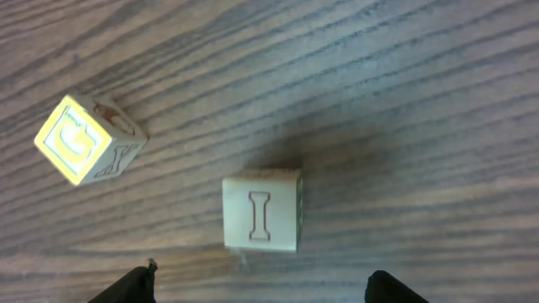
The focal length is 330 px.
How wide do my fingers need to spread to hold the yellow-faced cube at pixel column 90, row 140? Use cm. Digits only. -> 4.1
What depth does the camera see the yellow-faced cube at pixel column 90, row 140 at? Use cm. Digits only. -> 14.0
